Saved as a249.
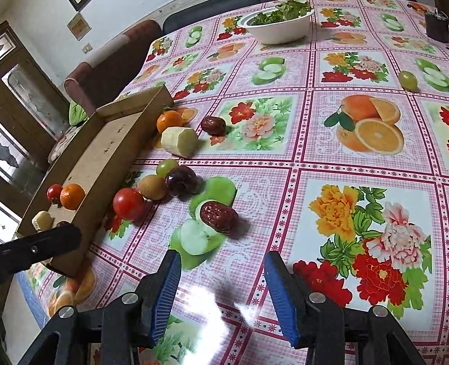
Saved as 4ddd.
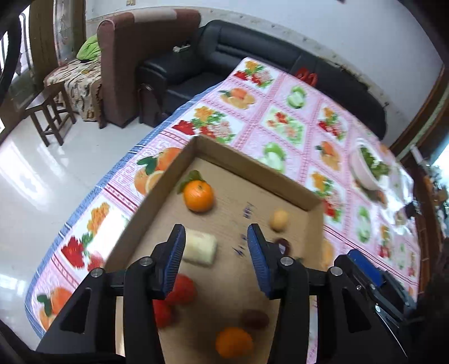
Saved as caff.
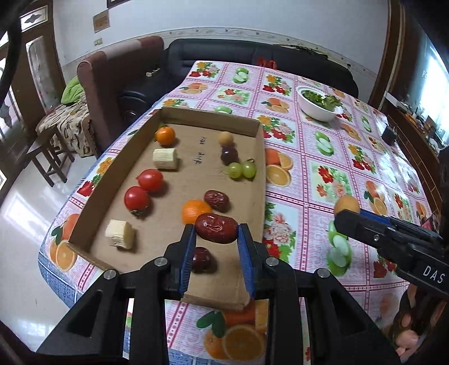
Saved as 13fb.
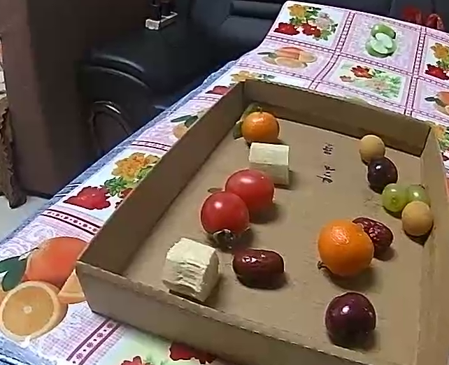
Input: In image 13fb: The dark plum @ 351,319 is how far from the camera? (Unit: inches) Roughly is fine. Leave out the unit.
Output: 8
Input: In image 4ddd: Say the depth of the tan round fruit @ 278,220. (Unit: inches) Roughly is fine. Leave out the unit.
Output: 8
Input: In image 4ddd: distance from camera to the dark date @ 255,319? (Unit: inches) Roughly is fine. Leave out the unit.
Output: 5
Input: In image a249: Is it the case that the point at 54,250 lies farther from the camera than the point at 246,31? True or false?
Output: false
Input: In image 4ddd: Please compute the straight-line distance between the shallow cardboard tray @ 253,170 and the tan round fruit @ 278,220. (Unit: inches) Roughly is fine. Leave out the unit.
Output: 3
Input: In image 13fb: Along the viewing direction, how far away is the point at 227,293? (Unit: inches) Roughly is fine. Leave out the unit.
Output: 10
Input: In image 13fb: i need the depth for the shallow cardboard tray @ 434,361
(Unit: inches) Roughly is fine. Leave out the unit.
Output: 8
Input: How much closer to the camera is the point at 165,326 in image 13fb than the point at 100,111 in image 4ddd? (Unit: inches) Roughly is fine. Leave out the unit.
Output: 34
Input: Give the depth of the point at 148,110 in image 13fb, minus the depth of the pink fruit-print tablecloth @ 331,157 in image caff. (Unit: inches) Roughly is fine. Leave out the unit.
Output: 44
